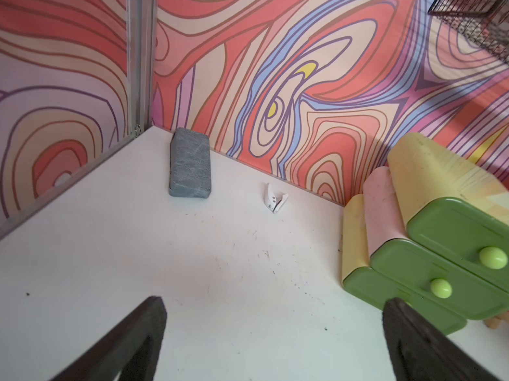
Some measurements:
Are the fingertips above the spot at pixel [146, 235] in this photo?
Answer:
No
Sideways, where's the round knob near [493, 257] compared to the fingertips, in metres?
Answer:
0.253 metres to the right
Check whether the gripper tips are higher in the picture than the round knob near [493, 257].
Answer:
No
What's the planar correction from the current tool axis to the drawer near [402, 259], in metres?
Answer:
0.174 metres to the right, 0.137 metres down
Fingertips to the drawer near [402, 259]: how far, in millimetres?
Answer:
About 278 millimetres
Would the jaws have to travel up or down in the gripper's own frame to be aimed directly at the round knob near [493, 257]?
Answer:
Down
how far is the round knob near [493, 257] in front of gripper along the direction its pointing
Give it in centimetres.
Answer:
About 13.1 centimetres
